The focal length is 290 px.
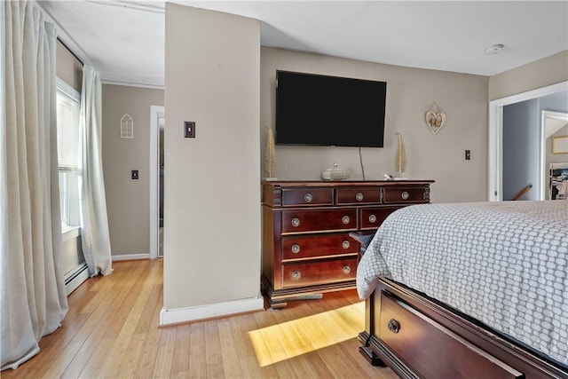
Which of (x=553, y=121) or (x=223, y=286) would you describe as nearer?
(x=223, y=286)

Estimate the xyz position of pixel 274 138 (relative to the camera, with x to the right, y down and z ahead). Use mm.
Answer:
(-86, -467, 2703)

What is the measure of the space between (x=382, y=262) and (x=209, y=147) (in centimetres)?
141

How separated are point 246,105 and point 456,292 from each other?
180 centimetres

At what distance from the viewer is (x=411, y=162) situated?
3199 mm

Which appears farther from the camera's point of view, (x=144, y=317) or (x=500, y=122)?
(x=500, y=122)

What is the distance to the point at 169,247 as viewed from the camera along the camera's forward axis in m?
2.05

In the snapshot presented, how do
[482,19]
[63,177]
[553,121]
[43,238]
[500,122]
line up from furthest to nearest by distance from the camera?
[553,121]
[500,122]
[63,177]
[482,19]
[43,238]

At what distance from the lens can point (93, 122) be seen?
2.99 m

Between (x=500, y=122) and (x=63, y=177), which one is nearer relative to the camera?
(x=63, y=177)

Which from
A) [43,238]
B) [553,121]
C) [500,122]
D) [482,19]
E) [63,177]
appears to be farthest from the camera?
[553,121]

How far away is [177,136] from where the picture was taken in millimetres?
2057

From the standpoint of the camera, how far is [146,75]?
3414 mm

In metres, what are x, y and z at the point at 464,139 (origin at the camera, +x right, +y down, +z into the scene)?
(2.10, -0.58, 3.40)

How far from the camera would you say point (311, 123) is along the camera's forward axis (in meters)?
2.73

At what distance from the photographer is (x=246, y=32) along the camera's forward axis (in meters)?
2.21

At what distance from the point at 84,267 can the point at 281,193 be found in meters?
2.22

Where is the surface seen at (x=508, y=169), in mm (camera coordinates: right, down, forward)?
(2970, -271, 3881)

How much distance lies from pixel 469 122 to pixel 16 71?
4.07 m

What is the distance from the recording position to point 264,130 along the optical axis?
8.77ft

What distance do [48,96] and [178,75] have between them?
909 mm

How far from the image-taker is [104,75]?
3.42 m

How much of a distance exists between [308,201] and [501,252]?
4.97 feet
